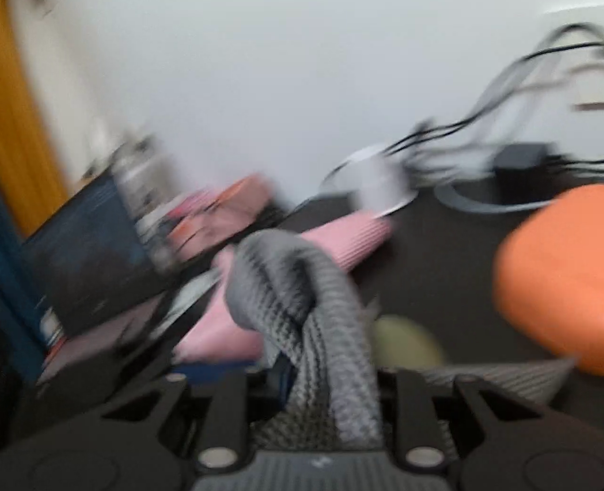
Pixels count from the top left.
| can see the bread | no |
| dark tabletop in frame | yes |
